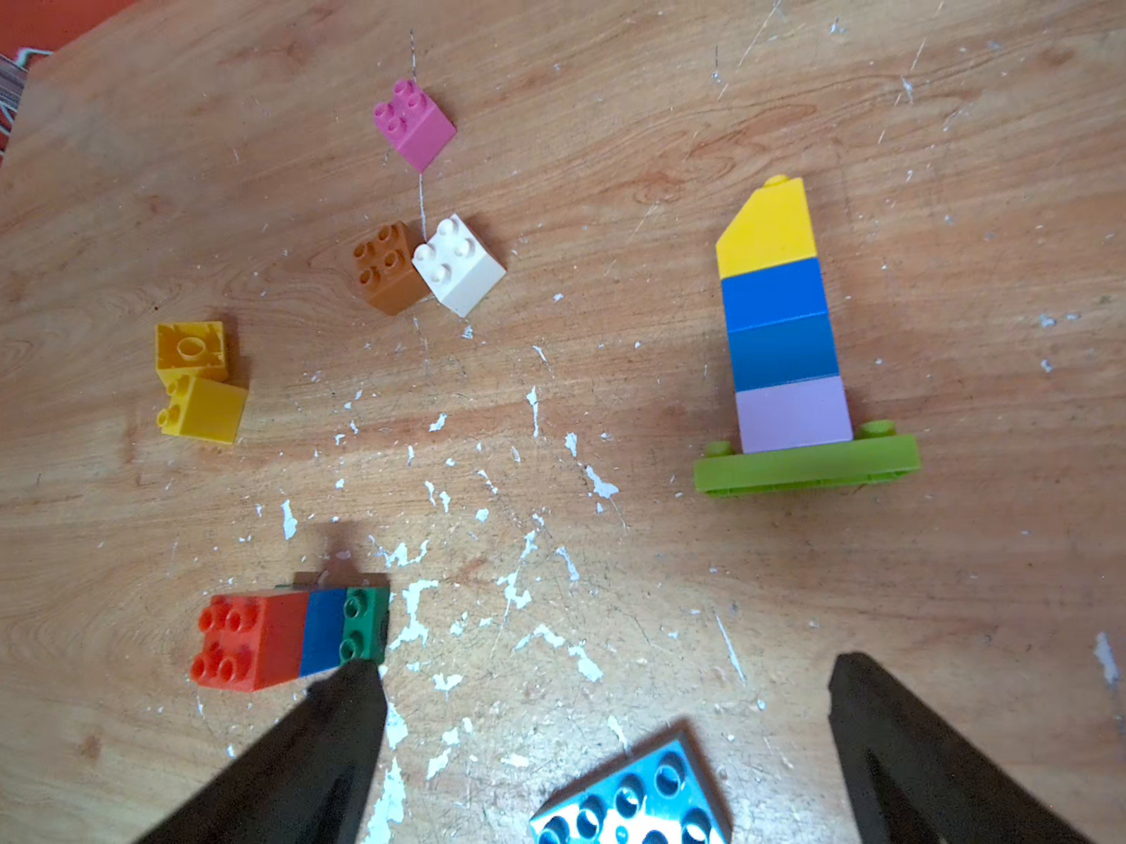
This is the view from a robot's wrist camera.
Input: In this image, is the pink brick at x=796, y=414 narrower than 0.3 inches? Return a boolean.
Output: false
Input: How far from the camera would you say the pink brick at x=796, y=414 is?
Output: 5.9 inches
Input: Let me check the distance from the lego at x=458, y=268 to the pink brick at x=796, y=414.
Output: 6.4 inches
